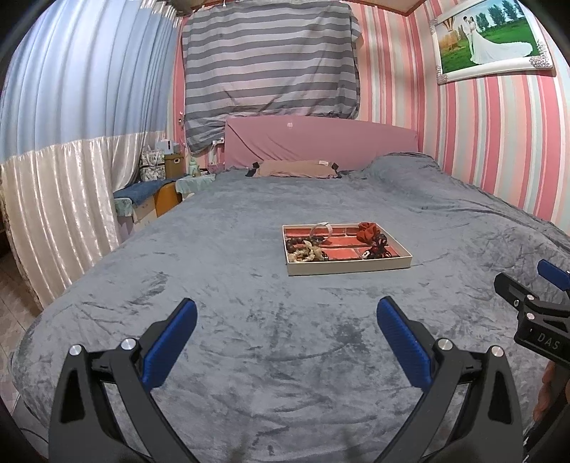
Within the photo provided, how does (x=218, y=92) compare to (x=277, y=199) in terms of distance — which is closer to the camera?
(x=277, y=199)

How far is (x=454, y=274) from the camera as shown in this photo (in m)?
0.461

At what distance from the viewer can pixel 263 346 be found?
12.28 inches

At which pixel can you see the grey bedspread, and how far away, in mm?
(249,321), 362 mm

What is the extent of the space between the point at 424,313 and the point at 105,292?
0.705 m

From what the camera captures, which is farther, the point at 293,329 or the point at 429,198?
the point at 429,198

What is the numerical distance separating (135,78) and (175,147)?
927 millimetres

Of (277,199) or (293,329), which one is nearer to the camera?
(293,329)

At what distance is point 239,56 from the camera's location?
158.5cm

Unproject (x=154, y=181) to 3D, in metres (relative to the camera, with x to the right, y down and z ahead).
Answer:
(-1.251, -0.495, 1.778)

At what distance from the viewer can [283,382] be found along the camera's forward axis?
0.823 feet

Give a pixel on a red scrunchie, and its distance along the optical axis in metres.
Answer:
(369, 232), 0.645 metres

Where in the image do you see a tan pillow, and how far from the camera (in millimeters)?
[296,168], 1852 millimeters

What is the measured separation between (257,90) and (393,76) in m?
1.466

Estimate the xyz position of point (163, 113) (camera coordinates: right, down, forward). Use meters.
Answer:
(-1.377, -1.356, 1.917)

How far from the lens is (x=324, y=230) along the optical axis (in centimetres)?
71.5

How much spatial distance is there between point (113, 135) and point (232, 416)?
2.092 meters

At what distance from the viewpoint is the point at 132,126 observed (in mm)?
1496

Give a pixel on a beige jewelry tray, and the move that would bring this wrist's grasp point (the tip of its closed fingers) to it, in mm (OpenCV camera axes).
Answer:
[349, 268], offset (151, 48, 370)

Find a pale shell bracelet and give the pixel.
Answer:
(308,255)

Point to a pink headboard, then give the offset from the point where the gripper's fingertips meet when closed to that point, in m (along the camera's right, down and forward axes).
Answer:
(321, 142), offset (0.335, -0.899, 1.824)

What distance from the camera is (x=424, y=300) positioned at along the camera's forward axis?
0.394 metres

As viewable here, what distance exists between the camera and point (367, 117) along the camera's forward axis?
6.353 ft
